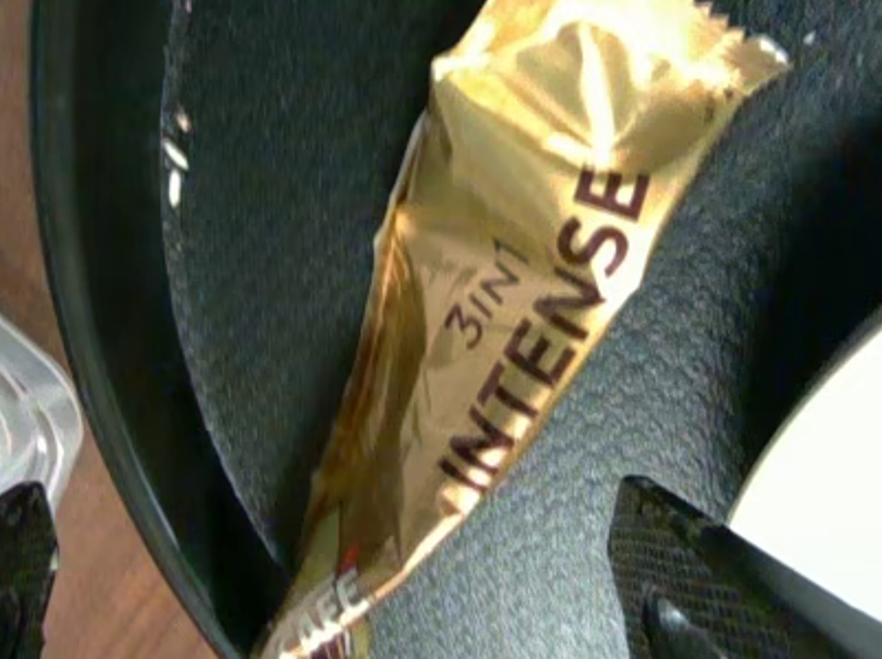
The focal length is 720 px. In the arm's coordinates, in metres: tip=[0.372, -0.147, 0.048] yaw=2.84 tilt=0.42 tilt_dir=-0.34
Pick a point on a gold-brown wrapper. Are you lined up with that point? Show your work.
Gold-brown wrapper: pixel (597, 75)
Where the gripper would land: (397, 413)
Error right in the picture ≈ 0.022 m
Error up in the picture ≈ 0.055 m
Picture right, in the arm's axes = (cos(yaw), sin(yaw)) = (cos(2.84), sin(2.84)) = (-0.955, 0.297)
Picture up, in the arm's axes = (-sin(yaw), cos(yaw)) = (-0.297, -0.955)
Move = error right × picture right + error up × picture up = 0.022 × (-0.955, 0.297) + 0.055 × (-0.297, -0.955) = (-0.037, -0.046) m
Target = tip + move = (0.372, -0.147) + (-0.037, -0.046) = (0.335, -0.193) m
Length of the move = √((-0.037)² + (-0.046)²) = 0.059 m
Lined up (within 0.02 m)? 0.059 ≥ 0.02, so no
